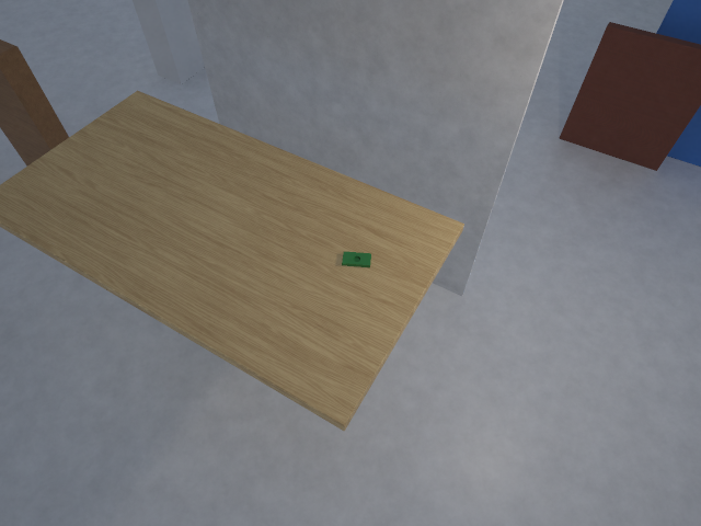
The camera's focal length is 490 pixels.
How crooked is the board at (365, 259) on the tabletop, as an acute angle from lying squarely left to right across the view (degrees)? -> 6°
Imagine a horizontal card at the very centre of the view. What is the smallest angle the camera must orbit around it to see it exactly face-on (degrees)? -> 37°
